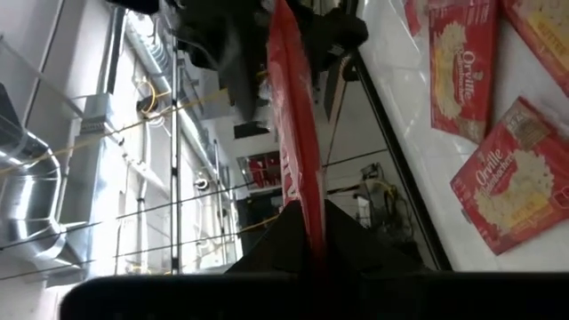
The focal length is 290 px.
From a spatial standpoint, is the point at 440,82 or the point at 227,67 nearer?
the point at 227,67

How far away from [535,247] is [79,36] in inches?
161.02

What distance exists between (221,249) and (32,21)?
3354 mm

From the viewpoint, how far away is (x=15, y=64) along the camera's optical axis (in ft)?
7.711

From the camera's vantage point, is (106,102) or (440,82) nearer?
(440,82)

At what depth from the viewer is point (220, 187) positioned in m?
4.729

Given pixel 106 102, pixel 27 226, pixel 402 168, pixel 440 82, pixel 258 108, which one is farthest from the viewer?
pixel 106 102

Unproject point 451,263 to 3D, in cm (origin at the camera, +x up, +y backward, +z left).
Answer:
(-16.2, -46.0, -26.5)

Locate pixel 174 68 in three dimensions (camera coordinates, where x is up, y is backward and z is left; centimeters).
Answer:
(151.3, -461.6, 180.5)

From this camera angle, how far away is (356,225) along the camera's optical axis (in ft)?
0.258

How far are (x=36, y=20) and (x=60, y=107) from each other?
82.3cm

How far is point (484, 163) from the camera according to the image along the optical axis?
327 millimetres

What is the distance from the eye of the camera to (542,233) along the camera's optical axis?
284 millimetres

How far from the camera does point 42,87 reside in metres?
2.549

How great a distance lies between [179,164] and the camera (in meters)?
4.215

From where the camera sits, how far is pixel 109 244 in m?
2.788

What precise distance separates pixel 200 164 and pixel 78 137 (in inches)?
78.04
